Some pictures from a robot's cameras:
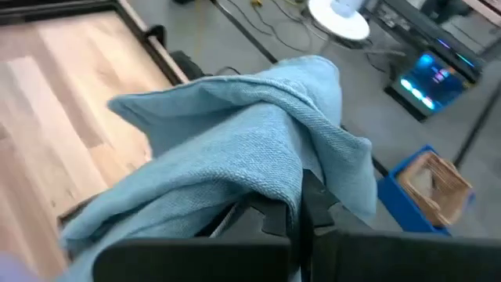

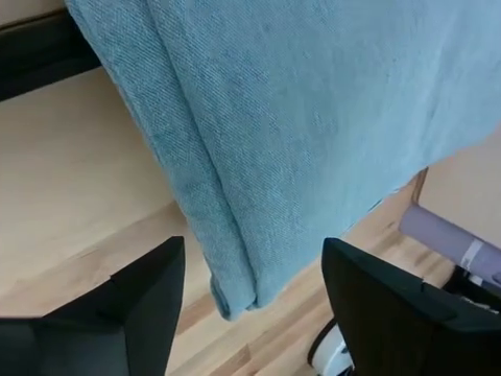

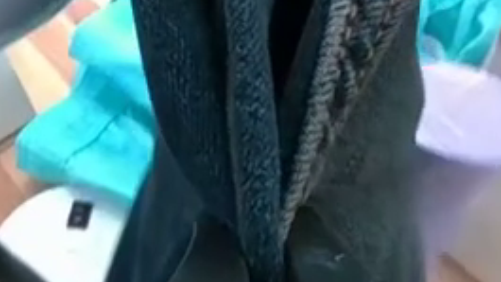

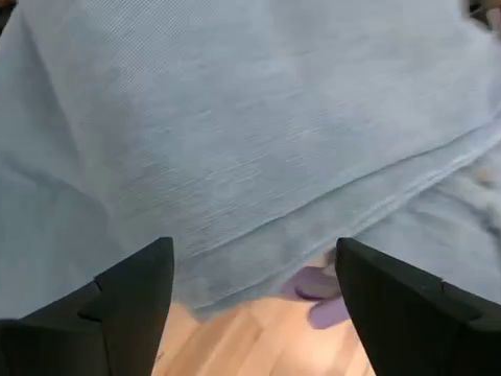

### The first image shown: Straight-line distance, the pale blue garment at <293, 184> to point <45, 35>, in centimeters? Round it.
roughly 76 cm

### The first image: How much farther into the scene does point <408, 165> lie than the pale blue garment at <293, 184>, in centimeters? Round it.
By about 169 cm.

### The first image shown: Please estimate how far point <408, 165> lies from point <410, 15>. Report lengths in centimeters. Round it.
approx 137 cm

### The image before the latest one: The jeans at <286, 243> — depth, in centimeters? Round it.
The depth is 9 cm.

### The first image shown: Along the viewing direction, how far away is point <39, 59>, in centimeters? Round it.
Depth: 55 cm.

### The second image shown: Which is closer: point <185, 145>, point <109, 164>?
Should be point <185, 145>.

